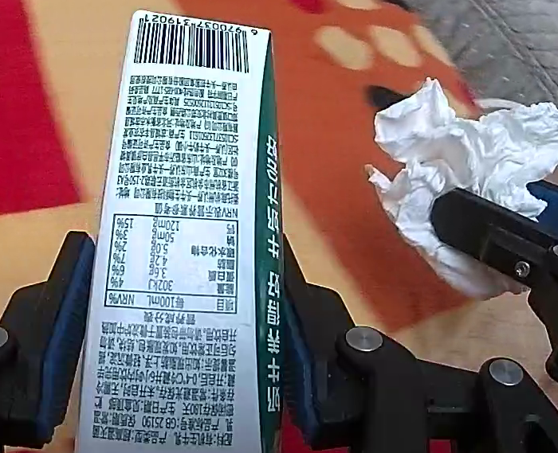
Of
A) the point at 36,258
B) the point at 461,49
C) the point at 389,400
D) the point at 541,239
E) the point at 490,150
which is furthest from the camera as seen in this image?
the point at 461,49

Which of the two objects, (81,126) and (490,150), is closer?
(490,150)

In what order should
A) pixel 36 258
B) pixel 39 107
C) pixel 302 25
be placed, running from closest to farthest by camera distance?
pixel 36 258, pixel 39 107, pixel 302 25

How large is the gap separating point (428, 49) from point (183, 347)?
0.288 meters

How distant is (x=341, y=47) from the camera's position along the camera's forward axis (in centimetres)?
27.6

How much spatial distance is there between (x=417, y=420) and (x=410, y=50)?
275mm

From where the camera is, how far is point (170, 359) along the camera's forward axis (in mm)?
80

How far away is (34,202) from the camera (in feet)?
0.583

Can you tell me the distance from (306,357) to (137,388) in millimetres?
29

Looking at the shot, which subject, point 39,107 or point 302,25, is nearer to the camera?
point 39,107

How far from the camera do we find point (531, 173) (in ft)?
0.483

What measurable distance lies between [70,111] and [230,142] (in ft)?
0.459

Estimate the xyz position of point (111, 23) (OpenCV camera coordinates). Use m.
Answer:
(-0.087, -0.107, 0.233)

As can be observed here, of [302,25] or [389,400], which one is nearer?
[389,400]

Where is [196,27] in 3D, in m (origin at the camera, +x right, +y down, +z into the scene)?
(-0.018, -0.044, 0.101)

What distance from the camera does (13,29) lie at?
0.211 m

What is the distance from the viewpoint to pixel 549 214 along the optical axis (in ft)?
0.515

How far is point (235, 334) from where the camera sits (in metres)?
0.085

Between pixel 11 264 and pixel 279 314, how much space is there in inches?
4.80

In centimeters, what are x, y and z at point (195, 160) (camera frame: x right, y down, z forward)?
(-1.6, -1.2, 9.1)

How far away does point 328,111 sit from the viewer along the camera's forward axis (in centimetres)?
24.8

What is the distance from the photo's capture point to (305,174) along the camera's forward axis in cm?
22.5

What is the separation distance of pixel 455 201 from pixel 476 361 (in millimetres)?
99
